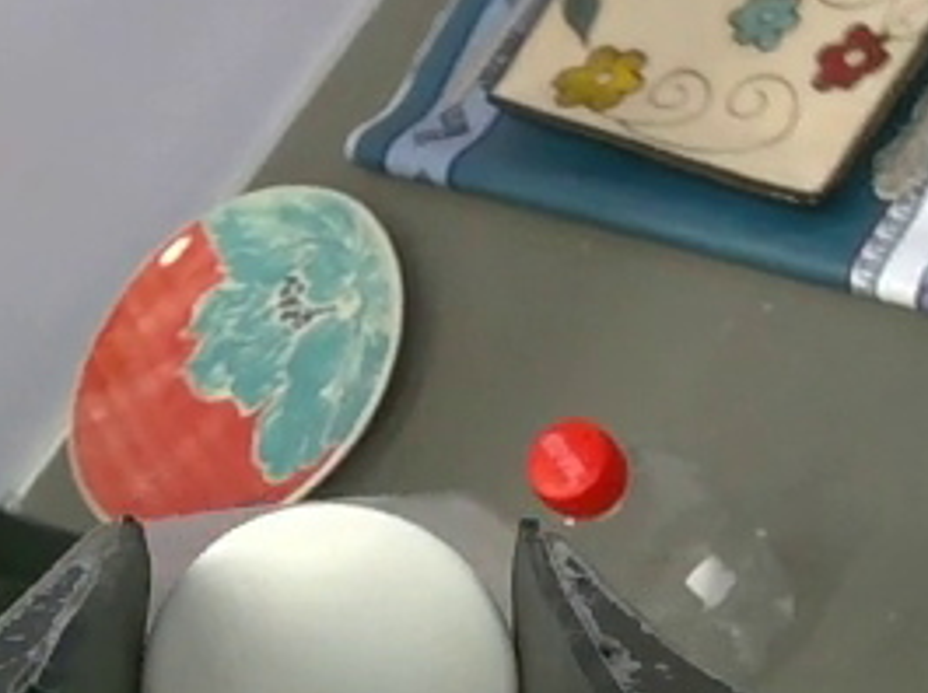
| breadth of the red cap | 31 mm |
